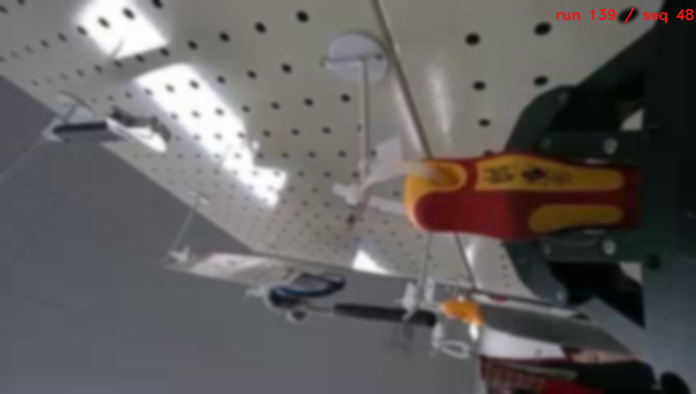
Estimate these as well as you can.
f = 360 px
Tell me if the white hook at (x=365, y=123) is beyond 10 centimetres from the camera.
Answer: yes
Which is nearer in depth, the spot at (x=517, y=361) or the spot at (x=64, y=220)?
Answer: spot at (x=517, y=361)
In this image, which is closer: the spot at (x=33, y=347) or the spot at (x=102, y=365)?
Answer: spot at (x=33, y=347)
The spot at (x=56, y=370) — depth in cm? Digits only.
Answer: 114.9
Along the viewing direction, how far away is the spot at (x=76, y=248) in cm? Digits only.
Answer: 116.8
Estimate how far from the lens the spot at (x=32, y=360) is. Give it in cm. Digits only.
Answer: 108.6
